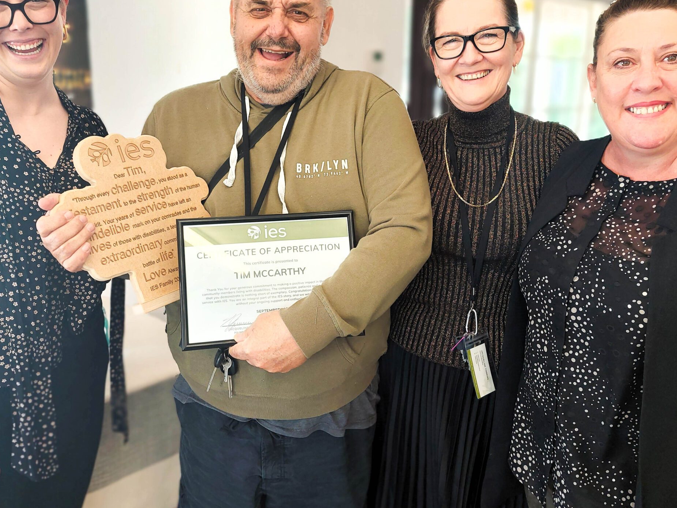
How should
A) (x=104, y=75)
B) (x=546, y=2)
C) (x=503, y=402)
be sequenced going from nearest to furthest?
(x=503, y=402)
(x=104, y=75)
(x=546, y=2)

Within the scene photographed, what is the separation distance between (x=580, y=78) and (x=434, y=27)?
15.8 feet

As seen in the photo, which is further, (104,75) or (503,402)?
(104,75)

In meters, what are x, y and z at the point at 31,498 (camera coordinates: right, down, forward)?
(-0.70, 0.55, 1.31)

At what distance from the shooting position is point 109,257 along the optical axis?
3.69 ft

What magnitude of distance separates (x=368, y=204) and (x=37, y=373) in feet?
2.61

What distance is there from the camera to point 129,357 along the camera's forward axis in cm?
199

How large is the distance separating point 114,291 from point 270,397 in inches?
19.3

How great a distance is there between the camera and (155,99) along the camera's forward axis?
220cm

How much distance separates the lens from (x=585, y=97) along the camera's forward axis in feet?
18.8

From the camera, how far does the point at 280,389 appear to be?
129cm

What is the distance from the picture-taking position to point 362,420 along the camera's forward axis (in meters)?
1.45

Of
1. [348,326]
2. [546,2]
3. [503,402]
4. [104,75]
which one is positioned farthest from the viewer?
[546,2]

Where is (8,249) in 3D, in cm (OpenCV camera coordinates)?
(-65, -1, 111)

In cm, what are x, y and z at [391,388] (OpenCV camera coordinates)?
(14, 36, 159)

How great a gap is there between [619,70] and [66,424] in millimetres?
1418

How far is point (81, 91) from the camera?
6.66 feet

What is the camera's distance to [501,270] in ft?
4.75

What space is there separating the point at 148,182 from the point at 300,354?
1.56 ft

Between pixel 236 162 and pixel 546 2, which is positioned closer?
pixel 236 162

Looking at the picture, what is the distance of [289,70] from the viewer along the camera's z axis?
1273mm

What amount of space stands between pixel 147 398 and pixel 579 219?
4.57ft

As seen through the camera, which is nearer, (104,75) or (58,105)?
(58,105)
